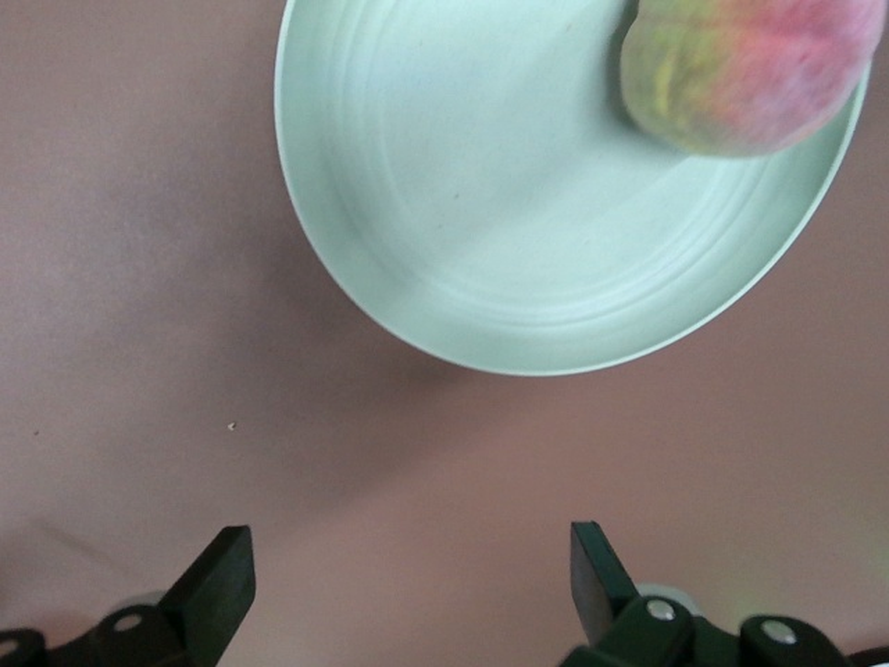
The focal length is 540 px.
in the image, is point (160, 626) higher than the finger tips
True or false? False
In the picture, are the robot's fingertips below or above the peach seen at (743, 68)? Below
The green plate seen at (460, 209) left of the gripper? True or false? False
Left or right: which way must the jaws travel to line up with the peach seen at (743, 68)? Right
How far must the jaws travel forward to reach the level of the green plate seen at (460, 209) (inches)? 3.8 in
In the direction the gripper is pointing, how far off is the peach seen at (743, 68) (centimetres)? 1.2 cm
